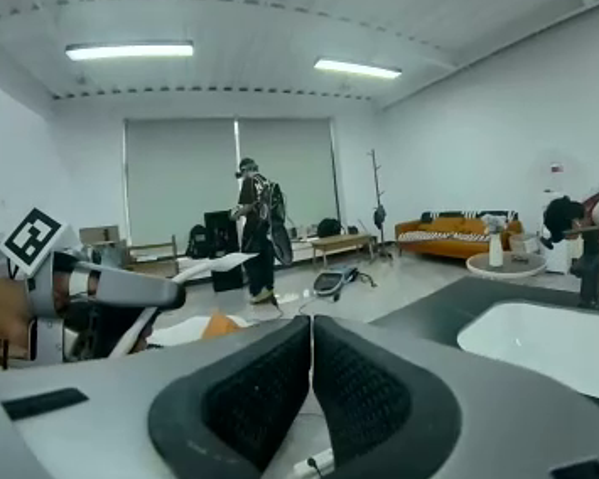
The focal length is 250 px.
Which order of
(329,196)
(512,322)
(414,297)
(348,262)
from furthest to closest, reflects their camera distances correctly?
(329,196), (348,262), (414,297), (512,322)

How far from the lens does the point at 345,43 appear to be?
2.436 meters

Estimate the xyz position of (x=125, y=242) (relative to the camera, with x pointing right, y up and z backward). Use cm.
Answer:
(-246.9, -11.4, -328.3)

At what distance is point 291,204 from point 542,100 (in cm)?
402.8

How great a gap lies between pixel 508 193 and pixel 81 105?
6.271 metres

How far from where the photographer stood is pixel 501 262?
156.7 cm

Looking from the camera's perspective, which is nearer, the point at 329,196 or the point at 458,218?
the point at 458,218

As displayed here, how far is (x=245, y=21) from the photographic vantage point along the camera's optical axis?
191.5cm

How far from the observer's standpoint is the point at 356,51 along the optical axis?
263.3cm

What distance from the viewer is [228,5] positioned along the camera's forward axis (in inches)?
65.50

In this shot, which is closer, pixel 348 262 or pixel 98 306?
pixel 98 306

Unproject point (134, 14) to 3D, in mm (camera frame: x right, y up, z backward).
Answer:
(-1567, 1956, -1517)

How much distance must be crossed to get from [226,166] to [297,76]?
1832 millimetres

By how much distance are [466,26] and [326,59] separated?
179.6cm

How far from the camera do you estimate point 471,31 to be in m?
2.032

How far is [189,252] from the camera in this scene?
373.8 centimetres

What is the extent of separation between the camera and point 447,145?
3376 millimetres

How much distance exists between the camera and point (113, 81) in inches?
105.06

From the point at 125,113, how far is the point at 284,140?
2.655m

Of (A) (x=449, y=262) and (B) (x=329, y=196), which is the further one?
(B) (x=329, y=196)

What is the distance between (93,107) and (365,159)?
4.843 m

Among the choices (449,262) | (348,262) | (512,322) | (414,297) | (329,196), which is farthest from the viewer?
(329,196)

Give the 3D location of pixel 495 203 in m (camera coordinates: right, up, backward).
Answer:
(2.645, 0.396, -2.881)
